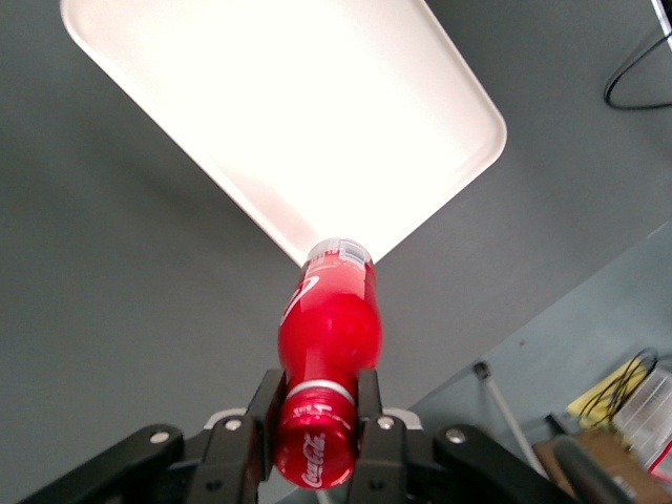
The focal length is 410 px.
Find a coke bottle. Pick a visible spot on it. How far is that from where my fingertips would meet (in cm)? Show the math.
Where the fingertips would meet: pixel (315, 391), depth ≈ 15.5 cm
Coke bottle: pixel (328, 358), depth ≈ 15.9 cm
Ahead = object depth - fingertip depth = 15.9 - 15.5 = 0.4 cm
Right of the fingertips ≈ 0.5 cm
Down from the fingertips ≈ -1.2 cm
Total distance = sqrt(ahead^2 + right^2 + down^2) = sqrt(0.4^2 + 0.5^2 + (-1.2)^2) = 1.4 cm
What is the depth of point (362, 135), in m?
0.423
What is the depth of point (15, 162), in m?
0.387
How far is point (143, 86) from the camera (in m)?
0.380
